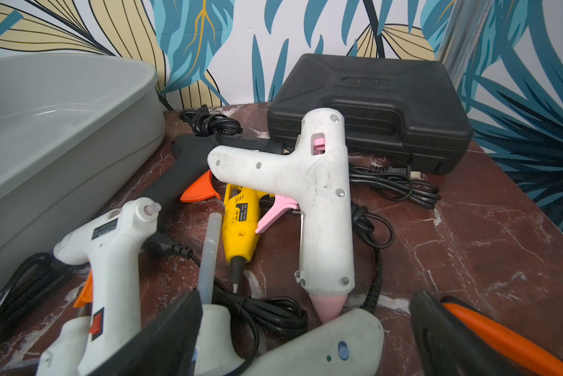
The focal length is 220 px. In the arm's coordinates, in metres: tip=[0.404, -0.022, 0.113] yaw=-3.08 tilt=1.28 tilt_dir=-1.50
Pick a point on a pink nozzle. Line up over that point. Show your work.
Pink nozzle: pixel (329, 306)
Spot straight below the gripper: (308, 347)
Error right in the image ≈ 0.016 m
Error up in the image ≈ 0.025 m
Image right, in the arm's axes = (cos(yaw), sin(yaw)) = (cos(-3.08), sin(-3.08)) = (-0.998, -0.062)
Image up, in the arm's axes = (-sin(yaw), cos(yaw)) = (0.062, -0.998)
Move = error right × image right + error up × image up = 0.016 × (-0.998, -0.062) + 0.025 × (0.062, -0.998) = (-0.014, -0.026) m
Goal = tip + move = (0.404, -0.022) + (-0.014, -0.026) = (0.390, -0.048) m
Distance to move = √((-0.014)² + (-0.026)²) = 0.030 m
Lined up to begin with (within 0.02 m)? 0.030 ≥ 0.02, so no
